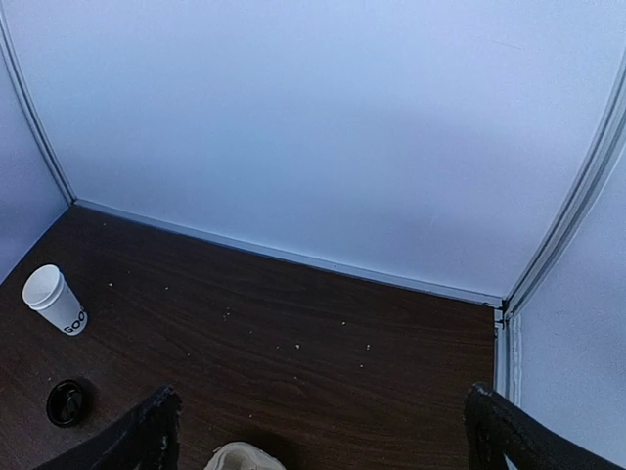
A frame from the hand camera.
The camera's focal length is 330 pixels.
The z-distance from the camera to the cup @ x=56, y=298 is 43.5cm.
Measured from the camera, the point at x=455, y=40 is 32.8cm away.
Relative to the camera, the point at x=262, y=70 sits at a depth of 42.8cm.
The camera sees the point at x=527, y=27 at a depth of 28.3cm.
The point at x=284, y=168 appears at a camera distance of 53.7cm.
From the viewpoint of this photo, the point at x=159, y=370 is 47.1cm away.
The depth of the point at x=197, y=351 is 50.1cm.
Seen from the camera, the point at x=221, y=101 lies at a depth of 48.3cm.
